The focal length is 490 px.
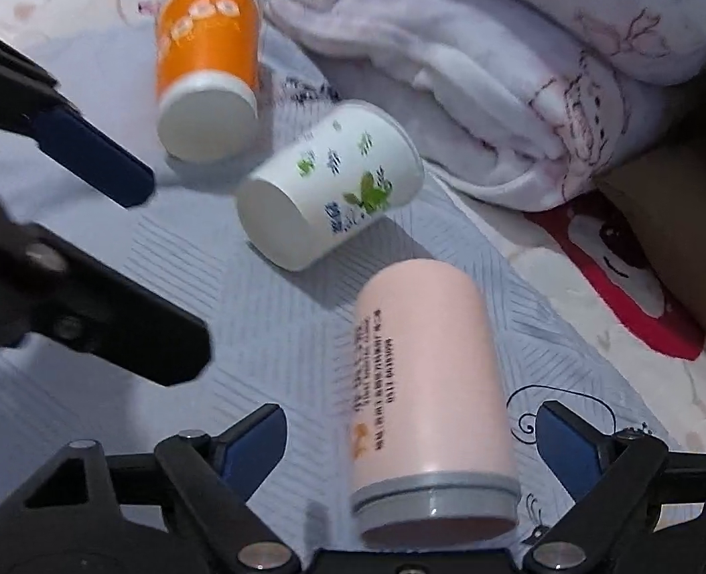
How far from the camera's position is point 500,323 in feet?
0.901

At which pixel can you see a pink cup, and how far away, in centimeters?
[427,397], 16.4 centimeters

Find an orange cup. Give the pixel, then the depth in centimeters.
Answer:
(207, 59), 25.6 centimeters

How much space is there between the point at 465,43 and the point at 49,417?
321 mm

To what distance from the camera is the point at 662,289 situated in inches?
15.20

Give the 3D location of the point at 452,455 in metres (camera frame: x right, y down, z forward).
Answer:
(0.030, 0.053, 0.148)

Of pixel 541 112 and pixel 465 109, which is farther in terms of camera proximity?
pixel 465 109

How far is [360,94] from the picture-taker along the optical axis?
38.3cm

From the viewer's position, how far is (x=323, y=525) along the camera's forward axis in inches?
7.10

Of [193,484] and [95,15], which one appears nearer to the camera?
[193,484]

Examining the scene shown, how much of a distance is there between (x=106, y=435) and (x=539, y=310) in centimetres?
24.3

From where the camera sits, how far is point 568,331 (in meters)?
0.285

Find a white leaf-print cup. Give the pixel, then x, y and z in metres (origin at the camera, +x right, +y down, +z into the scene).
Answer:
(333,183), at (-0.009, -0.048, 0.230)

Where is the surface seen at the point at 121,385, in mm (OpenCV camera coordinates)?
(-98, 40, 192)

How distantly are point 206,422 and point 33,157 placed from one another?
19.7 cm

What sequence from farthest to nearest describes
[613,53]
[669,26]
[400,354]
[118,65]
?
[118,65], [613,53], [669,26], [400,354]

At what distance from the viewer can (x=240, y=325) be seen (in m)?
0.229

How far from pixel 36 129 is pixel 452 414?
0.581 ft

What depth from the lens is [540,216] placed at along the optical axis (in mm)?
383

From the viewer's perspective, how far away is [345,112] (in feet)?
0.844
